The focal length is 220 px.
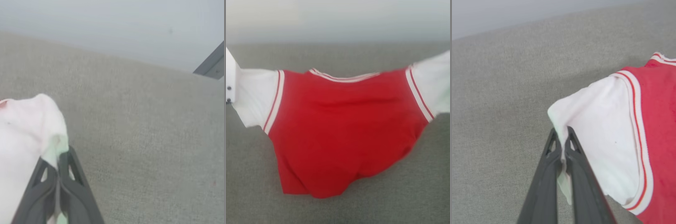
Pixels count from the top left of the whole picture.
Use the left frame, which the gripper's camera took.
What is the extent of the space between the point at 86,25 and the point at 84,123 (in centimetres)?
28.0

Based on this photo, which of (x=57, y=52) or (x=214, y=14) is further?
(x=214, y=14)

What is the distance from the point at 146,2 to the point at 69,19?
15.1 centimetres

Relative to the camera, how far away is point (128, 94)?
0.322m

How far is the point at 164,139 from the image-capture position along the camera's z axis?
30.3 centimetres

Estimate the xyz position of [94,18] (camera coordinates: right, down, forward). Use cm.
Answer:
(-3.6, -19.2, 45.5)

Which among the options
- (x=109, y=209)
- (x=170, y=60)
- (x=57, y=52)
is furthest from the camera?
(x=170, y=60)

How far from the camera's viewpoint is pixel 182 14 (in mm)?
448

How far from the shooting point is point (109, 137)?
0.280 metres

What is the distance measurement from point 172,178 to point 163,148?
3.7cm

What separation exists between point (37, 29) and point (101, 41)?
151 mm

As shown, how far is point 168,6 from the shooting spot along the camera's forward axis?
0.432 m

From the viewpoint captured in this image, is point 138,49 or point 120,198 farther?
point 138,49

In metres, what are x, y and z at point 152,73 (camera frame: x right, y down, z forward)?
(0.058, -0.057, 0.353)

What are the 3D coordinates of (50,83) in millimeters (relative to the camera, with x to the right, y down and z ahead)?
(-83, -40, 293)

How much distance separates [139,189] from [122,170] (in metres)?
0.027

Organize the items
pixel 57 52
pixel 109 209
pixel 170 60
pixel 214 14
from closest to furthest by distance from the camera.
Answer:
pixel 109 209 < pixel 57 52 < pixel 214 14 < pixel 170 60

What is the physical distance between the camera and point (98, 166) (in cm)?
25.9

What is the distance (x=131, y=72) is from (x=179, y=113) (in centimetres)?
8.7

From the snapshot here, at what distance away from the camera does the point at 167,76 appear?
35.8 cm

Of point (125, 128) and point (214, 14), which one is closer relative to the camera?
point (125, 128)

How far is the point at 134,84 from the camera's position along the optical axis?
1.092ft

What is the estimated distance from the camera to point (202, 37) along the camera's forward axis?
49.4 cm
